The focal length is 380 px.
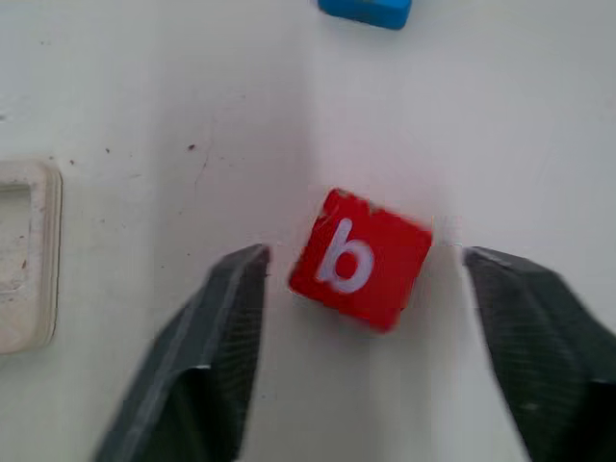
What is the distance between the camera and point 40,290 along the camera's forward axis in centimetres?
11.2

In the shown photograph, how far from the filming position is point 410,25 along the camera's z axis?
0.122 meters

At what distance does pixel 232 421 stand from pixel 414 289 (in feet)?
0.208

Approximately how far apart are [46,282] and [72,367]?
0.026 metres

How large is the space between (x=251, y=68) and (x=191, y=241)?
0.193 feet

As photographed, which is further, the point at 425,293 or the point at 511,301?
the point at 425,293

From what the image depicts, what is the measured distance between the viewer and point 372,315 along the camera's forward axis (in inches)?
3.84

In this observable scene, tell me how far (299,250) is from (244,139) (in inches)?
1.55

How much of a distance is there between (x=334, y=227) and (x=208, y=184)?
0.044m

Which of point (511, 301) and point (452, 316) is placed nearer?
point (511, 301)

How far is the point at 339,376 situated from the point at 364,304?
0.94 inches

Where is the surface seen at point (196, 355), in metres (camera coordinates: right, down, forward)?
(-0.017, 0.020, 0.061)

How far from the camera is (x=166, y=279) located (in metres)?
0.113

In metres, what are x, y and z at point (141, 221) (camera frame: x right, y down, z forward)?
(-0.049, -0.003, 0.116)

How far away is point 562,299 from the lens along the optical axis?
6.9cm

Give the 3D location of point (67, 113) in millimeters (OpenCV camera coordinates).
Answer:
(-76, -38, 122)

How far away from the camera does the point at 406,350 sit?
0.106 m

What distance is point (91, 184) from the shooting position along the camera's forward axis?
118 millimetres

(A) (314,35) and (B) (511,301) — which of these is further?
(A) (314,35)

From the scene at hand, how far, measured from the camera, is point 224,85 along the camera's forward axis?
0.401ft

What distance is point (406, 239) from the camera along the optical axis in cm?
9.9
